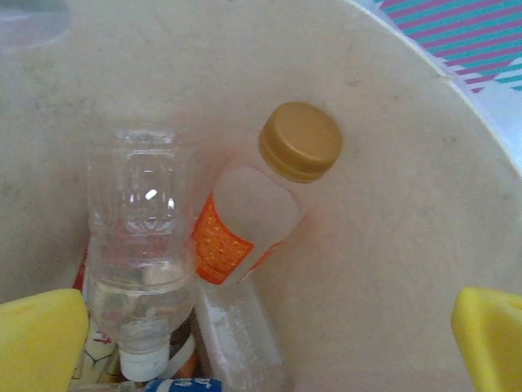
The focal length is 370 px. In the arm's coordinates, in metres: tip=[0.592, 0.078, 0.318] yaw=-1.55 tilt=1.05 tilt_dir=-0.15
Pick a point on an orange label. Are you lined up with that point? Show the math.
Orange label: at (220, 244)
Where the gripper would land if lowered straight down: (190, 370)
Offset right in the image ≈ 0.004 m
Offset up in the image ≈ 0.064 m
Image right, in the arm's axes = (cos(yaw), sin(yaw)) = (cos(-1.55), sin(-1.55)) = (0.021, -1.000)
Image up, in the arm's axes = (-sin(yaw), cos(yaw)) = (1.000, 0.021)
Move = offset right × image right + offset up × image up = 0.004 × (0.021, -1.000) + 0.064 × (1.000, 0.021) = (0.064, -0.003) m
Goal = tip + move = (0.592, 0.078) + (0.064, -0.003) = (0.656, 0.075) m
Length of the move = √(0.064² + (-0.003)²) = 0.064 m
Lined up (within 0.02 m)? 0.064 ≥ 0.02, so no
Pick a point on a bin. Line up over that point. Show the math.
Bin: at (411, 224)
Where the gripper would land if lowered straight down: (190, 370)
Offset right in the image ≈ 0.082 m
Offset up in the image ≈ 0.050 m
Image right, in the arm's axes = (cos(yaw), sin(yaw)) = (cos(-1.55), sin(-1.55)) = (0.021, -1.000)
Image up, in the arm's axes = (-sin(yaw), cos(yaw)) = (1.000, 0.021)
Move = offset right × image right + offset up × image up = 0.082 × (0.021, -1.000) + 0.050 × (1.000, 0.021) = (0.052, -0.081) m
Goal = tip + move = (0.592, 0.078) + (0.052, -0.081) = (0.644, -0.003) m
Length of the move = √(0.052² + (-0.081)²) = 0.096 m
Already lined up (within 0.02 m)? 0.096 ≥ 0.02, so no
